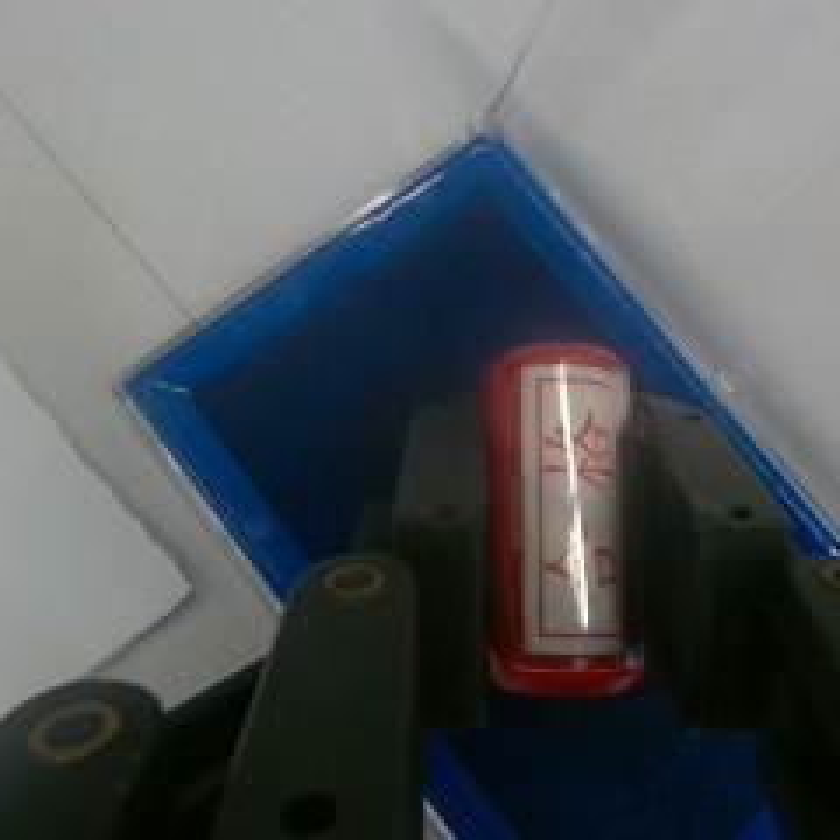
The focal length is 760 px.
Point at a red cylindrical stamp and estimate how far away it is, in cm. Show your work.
Position in the image: (554, 390)
Edge pixels: (552, 344), (566, 690)
Span in the image = sqrt((566 - 552)^2 + (690 - 344)^2) = 346 px
Real span ≈ 4.2 cm
Distance = focal length * real span / span in the image = 760 * 4.2 / 346 = 9.2 cm
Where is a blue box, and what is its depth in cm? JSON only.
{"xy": [460, 274], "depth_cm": 13.9}
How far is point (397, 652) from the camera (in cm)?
6.2
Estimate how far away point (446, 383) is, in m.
0.135
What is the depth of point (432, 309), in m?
0.137
